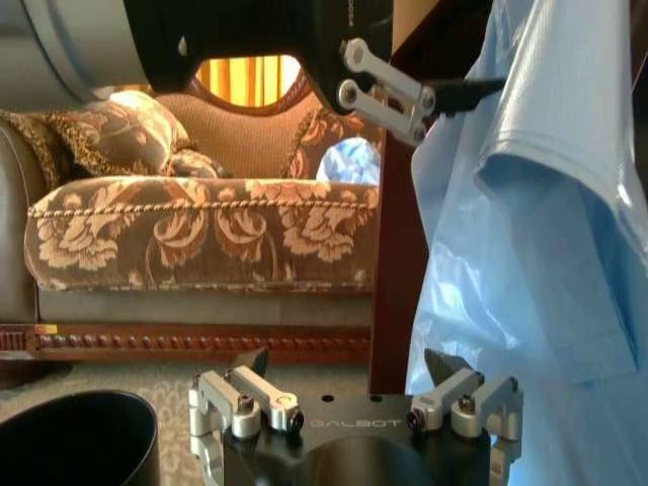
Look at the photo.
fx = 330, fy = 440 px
Assess if the point at column 259, row 71 is at a larger distance from the camera than the point at column 140, row 281.
(A) Yes (B) No
Answer: (A)
Camera-to-point at column 355, row 79 range?
(A) 2.9 in (B) 6.3 in
Answer: (B)
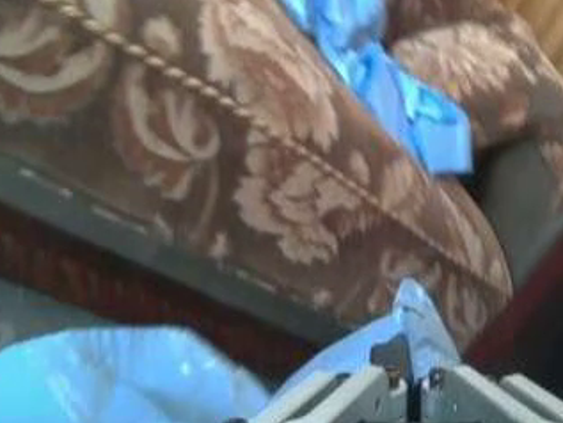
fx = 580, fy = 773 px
Assess if the point at column 334, row 301 is at a larger distance from the camera than the point at column 100, row 52.
(A) No (B) Yes
Answer: (B)
Camera-to-point at column 348, row 103 range?
(A) 18.4 in (B) 37.5 in
Answer: (B)
